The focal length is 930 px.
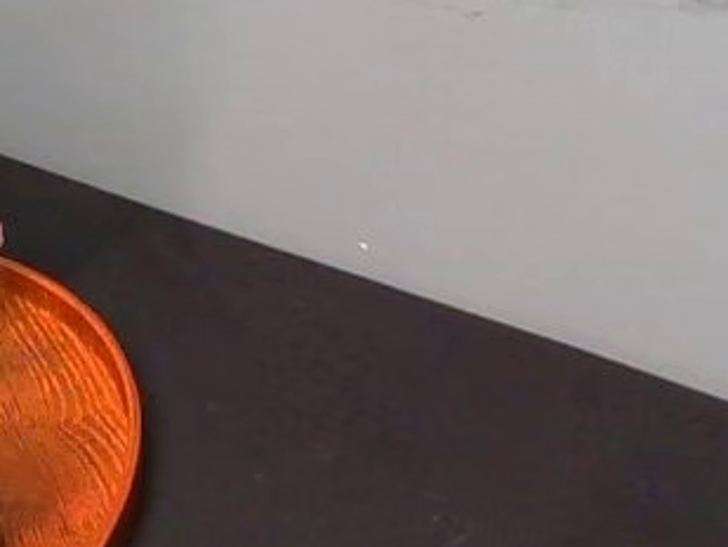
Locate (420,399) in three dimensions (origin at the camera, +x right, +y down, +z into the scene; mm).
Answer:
(24, 53, 387)

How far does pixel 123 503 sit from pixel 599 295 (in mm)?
239

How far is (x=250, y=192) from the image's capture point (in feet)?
1.677

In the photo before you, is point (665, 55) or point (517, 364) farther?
point (517, 364)

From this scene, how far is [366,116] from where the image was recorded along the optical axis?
1.504 ft

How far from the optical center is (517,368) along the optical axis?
1.352ft

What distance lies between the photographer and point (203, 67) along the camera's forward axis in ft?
1.634

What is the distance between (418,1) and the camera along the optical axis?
424 mm

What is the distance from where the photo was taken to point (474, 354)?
420mm

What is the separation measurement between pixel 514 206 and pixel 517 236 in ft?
0.050

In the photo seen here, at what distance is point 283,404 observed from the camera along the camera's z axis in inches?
14.86

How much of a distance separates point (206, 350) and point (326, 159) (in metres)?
0.126

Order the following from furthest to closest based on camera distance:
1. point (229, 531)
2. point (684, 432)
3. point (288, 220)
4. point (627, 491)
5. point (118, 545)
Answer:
point (288, 220) → point (684, 432) → point (627, 491) → point (229, 531) → point (118, 545)

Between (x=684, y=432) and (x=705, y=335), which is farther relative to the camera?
(x=705, y=335)

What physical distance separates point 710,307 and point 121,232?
30.5 cm

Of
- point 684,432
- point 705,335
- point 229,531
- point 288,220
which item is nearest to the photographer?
point 229,531

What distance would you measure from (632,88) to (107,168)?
1.042 ft

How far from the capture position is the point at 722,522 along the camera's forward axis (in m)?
0.331

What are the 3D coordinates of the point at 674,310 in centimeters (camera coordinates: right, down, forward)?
(14.1, 1.7, 41.4)

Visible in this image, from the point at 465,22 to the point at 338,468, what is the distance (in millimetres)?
206

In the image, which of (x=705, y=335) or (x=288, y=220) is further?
(x=288, y=220)

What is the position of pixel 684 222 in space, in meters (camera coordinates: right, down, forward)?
(0.139, -0.022, 0.398)

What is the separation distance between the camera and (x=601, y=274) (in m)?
0.426
